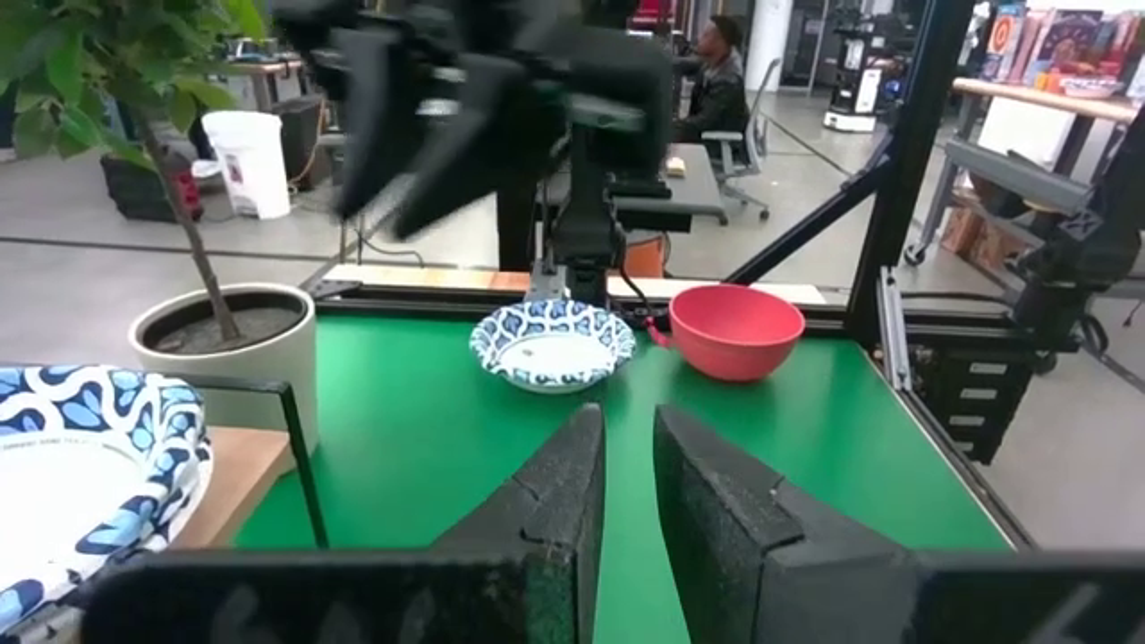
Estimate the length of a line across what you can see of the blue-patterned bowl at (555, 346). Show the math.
Actual span ≈ 18.6 cm
Edges: (469, 346), (634, 346)
Span in the image = 634 - 469 = 165 px
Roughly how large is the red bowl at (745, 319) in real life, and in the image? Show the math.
Actual span ≈ 14.8 cm
Edges: (673, 333), (800, 333)
Span in the image = 800 - 673 = 127 px
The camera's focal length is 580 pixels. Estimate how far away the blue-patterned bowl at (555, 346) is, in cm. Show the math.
Distance from the camera = focal length * actual span / span in the image = 580 * 18.6 / 165 = 65.4 cm
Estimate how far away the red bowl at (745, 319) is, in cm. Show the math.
Distance from the camera = focal length * actual span / span in the image = 580 * 14.8 / 127 = 67.6 cm
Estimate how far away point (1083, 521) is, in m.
1.755
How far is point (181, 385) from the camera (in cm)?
26.5
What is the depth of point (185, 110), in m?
0.377
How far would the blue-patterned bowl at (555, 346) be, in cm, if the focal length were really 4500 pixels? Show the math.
Distance from the camera = focal length * actual span / span in the image = 4500 * 18.6 / 165 = 507.3 cm
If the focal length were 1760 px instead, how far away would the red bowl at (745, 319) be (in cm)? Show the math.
Distance from the camera = focal length * actual span / span in the image = 1760 * 14.8 / 127 = 205.1 cm
